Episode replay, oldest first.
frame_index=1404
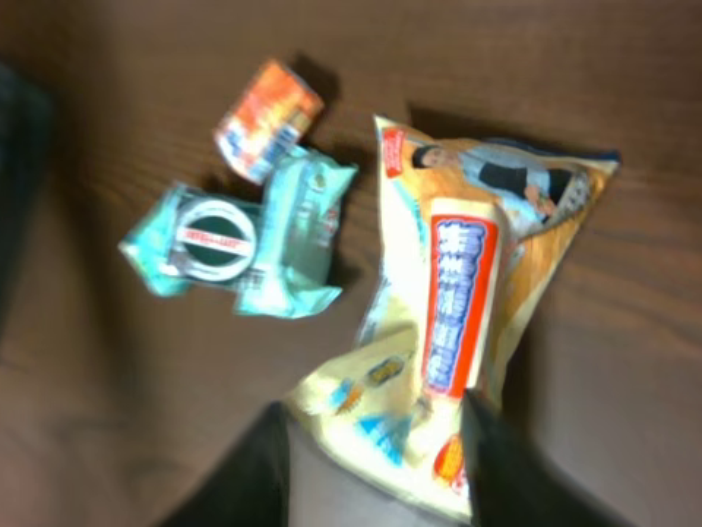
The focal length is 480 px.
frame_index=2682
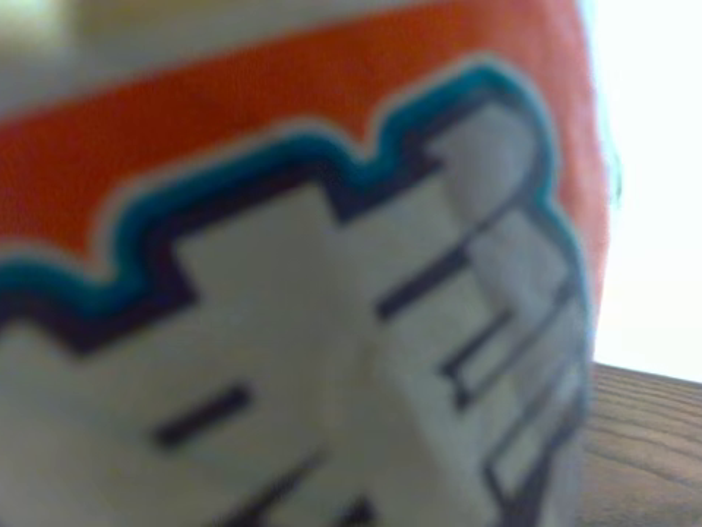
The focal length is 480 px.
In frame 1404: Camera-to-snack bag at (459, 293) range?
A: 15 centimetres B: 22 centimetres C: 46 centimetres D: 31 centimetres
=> B
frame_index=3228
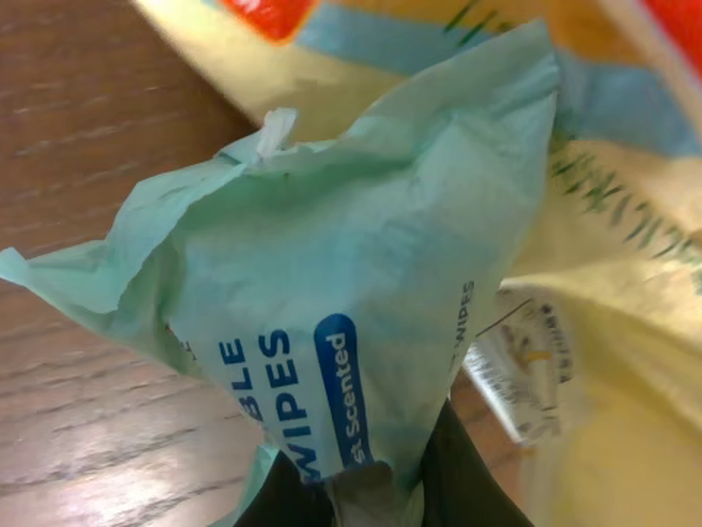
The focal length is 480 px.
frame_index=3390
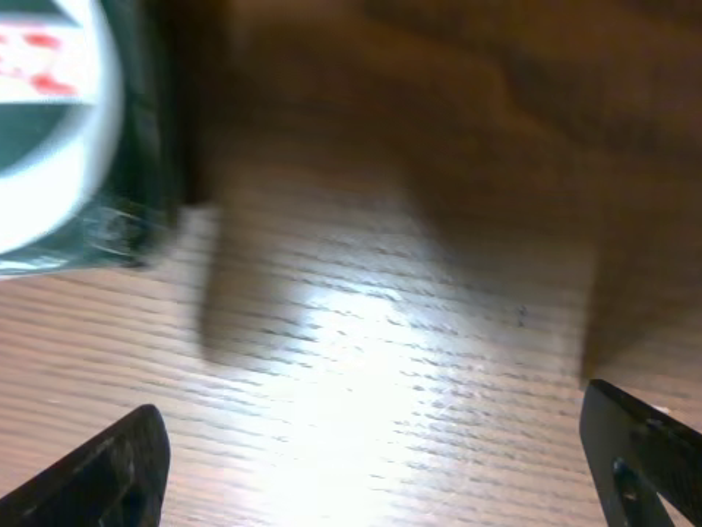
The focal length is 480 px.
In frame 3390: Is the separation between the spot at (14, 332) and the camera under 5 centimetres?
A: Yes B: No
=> B
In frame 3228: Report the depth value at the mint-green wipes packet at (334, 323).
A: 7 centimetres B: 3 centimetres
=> A
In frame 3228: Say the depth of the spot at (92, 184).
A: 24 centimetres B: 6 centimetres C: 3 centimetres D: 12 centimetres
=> D
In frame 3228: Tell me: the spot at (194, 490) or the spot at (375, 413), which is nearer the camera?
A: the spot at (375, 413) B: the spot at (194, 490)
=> A
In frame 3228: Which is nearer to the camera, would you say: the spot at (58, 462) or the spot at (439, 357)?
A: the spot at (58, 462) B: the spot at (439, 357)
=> B
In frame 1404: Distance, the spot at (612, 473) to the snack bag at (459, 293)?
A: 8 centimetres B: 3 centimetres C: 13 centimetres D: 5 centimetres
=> C
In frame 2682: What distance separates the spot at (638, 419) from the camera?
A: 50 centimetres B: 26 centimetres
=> B
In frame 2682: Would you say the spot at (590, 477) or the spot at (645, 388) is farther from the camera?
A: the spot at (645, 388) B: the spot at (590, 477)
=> A
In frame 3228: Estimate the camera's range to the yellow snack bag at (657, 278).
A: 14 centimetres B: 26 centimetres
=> A
